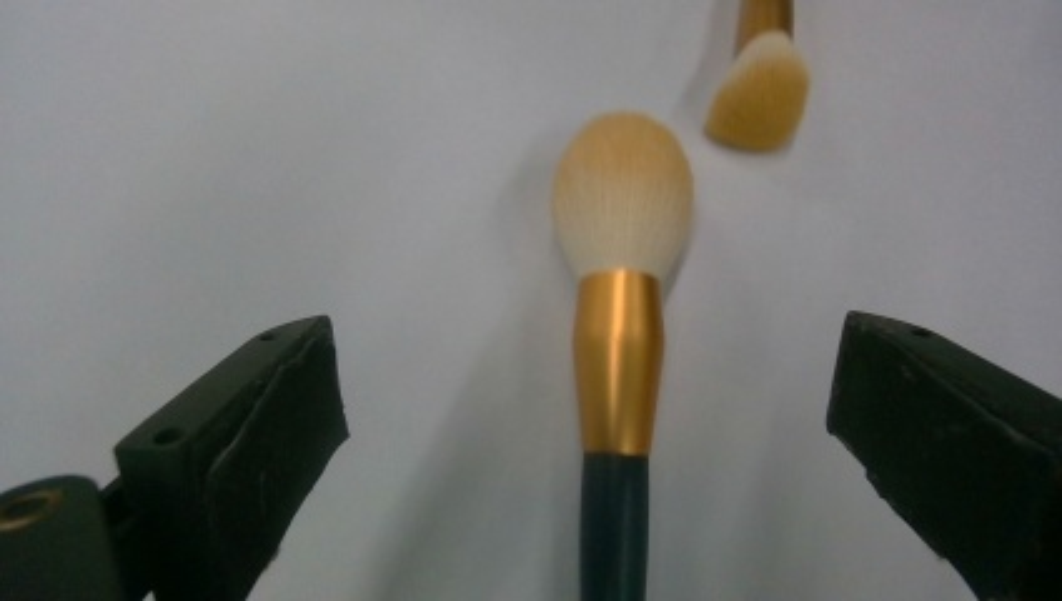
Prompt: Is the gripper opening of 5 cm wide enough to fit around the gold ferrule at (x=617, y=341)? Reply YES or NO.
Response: YES.

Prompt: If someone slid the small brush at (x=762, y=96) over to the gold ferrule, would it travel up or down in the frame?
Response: down

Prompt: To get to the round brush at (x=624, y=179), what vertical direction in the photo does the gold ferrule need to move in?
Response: up

